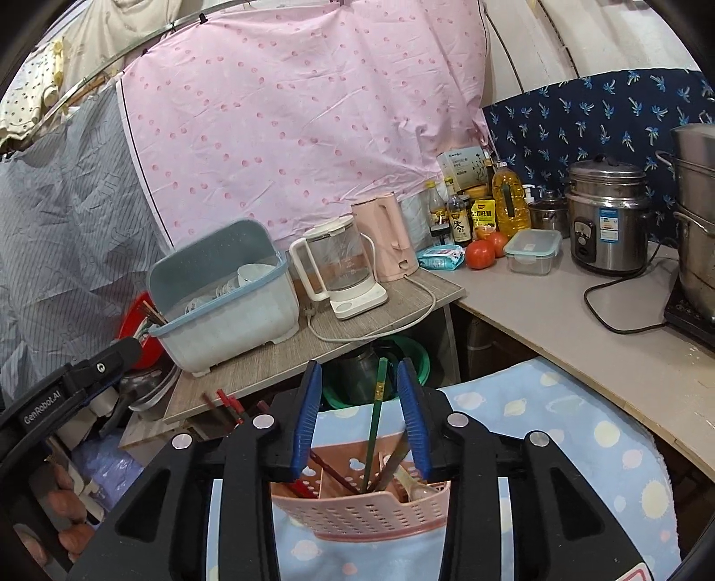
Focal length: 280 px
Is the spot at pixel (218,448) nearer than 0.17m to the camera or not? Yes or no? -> yes
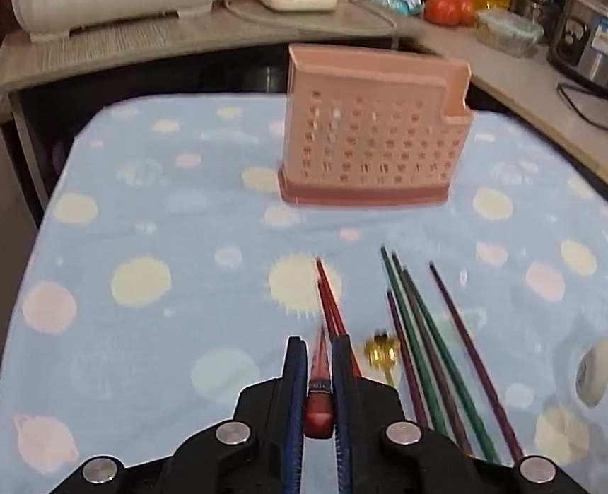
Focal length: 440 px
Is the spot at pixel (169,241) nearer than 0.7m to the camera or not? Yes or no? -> yes
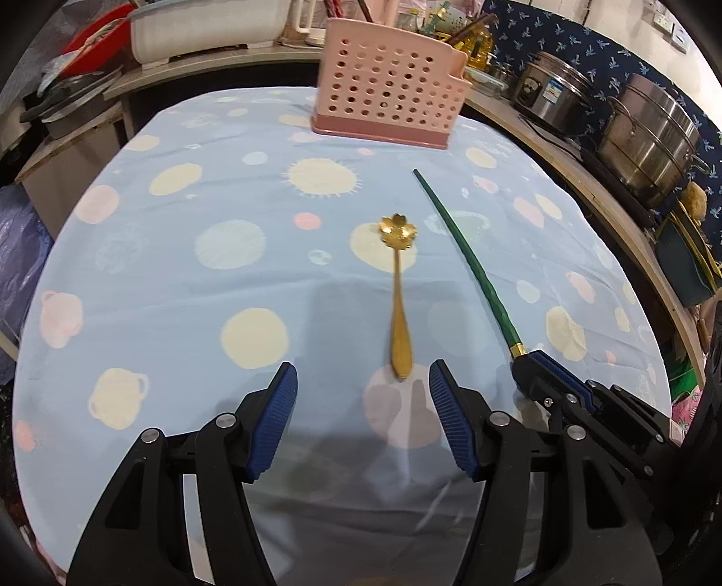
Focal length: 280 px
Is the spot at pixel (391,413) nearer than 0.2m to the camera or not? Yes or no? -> yes
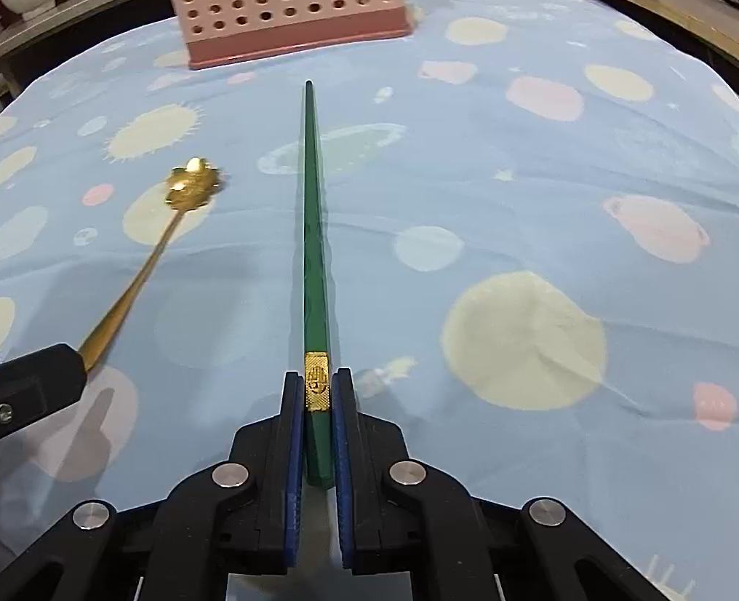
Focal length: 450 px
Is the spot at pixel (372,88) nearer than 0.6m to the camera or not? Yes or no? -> yes
